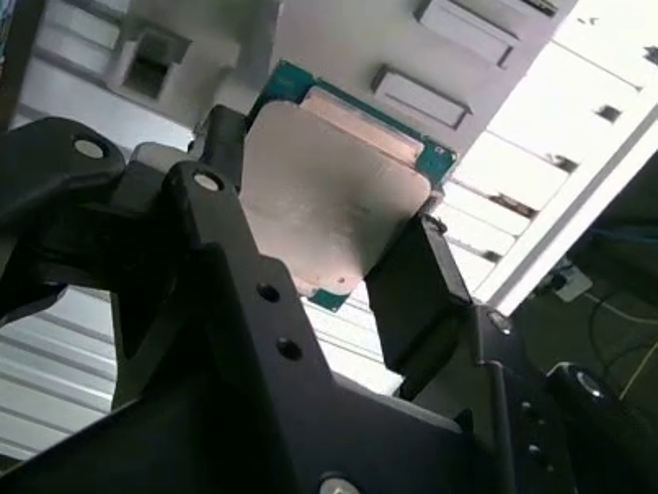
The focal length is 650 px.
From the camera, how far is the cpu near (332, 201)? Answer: About 14.5 cm.
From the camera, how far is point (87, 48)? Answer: About 36.2 cm.
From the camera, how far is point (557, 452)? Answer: About 9.1 cm.
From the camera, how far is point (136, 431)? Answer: About 6.8 cm.
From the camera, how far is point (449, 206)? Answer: About 43.5 cm.
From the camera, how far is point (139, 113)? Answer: About 38.6 cm.
